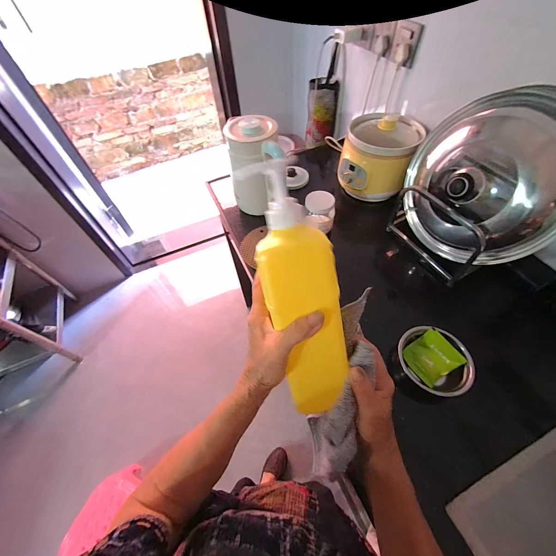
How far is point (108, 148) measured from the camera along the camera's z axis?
89.99 inches

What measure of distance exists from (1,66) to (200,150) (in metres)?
1.644

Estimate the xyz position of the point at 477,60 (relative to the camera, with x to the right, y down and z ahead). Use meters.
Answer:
(0.561, -0.613, 0.732)

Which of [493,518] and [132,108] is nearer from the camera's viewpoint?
[493,518]

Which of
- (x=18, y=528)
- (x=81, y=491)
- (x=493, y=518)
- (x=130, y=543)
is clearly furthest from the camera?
(x=18, y=528)

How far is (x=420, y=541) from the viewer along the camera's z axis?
280 millimetres

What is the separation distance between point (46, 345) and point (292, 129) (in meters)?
1.588

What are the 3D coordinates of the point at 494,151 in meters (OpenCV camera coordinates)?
(0.464, -0.272, 0.558)

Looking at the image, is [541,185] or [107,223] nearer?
[541,185]

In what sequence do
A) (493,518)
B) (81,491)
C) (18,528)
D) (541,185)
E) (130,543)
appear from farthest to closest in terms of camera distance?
(18,528) → (81,491) → (493,518) → (541,185) → (130,543)

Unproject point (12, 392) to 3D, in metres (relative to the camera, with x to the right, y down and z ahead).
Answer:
(-1.468, 0.632, 1.439)

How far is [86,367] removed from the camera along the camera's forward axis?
4.471ft

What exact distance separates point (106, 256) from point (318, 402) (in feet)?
5.504

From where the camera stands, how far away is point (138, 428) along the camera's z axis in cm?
122.6

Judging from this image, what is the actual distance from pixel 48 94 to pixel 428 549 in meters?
2.885

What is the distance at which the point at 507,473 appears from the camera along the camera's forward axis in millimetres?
596

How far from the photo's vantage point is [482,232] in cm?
51.0

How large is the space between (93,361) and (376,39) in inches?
70.80

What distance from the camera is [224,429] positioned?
27.8cm

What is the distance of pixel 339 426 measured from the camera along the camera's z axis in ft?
0.953

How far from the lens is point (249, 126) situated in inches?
24.47

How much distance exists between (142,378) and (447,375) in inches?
51.24

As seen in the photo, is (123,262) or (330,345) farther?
(123,262)
